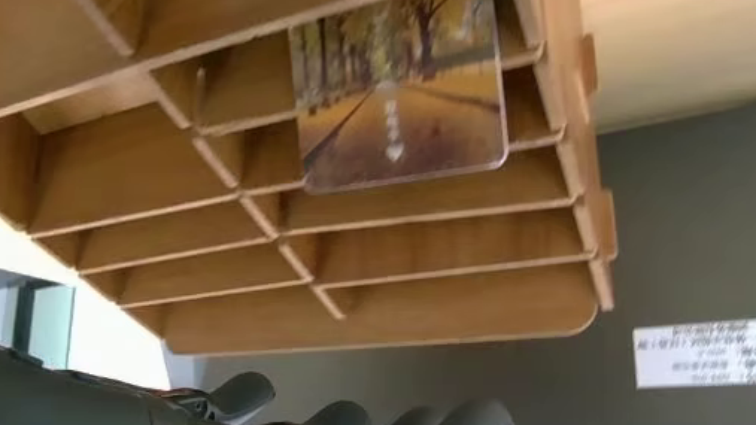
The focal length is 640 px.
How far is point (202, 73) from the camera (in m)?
0.208
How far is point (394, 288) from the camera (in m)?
0.263
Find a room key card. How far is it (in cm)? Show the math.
Pixel: (401, 88)
Edge pixels: (293, 97), (499, 69)
Apparent size = sqrt((499 - 293)**2 + (97 - 69)**2) = 208 px
Real size ~ 6.1 cm
Depth = focal length * real size / apparent size = 640 * 6.1 / 208 = 18.8 cm
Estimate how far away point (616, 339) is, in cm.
31.9
